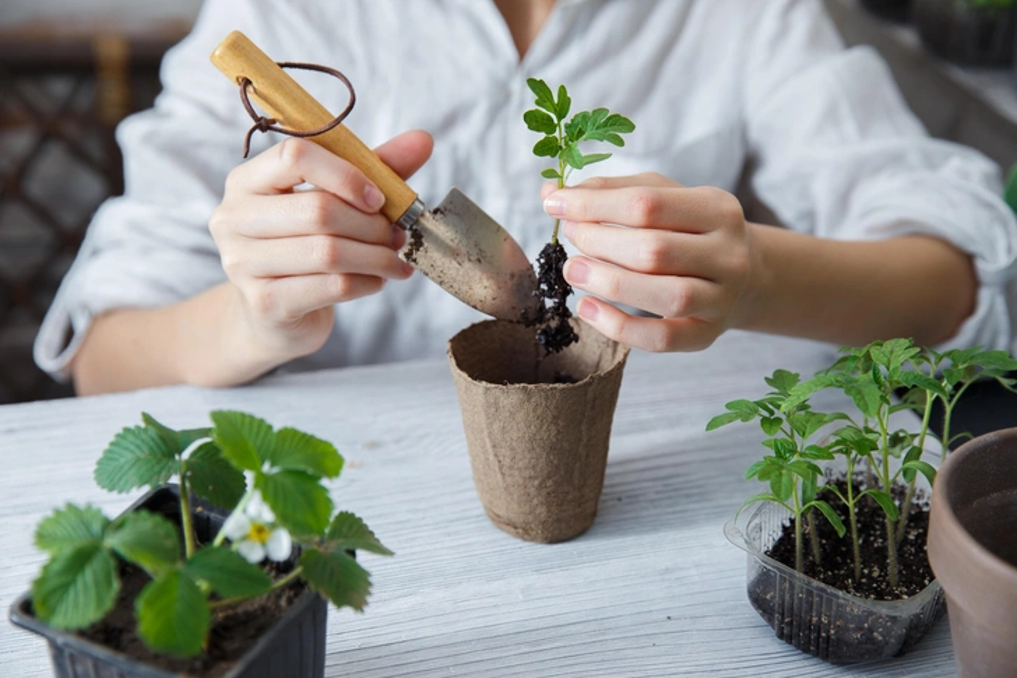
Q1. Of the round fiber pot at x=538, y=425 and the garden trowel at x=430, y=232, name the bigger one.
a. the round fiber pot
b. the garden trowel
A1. b

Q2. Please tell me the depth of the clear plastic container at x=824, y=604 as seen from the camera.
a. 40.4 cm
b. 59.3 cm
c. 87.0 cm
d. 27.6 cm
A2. b

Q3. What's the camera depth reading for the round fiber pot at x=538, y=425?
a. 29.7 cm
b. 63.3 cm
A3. b

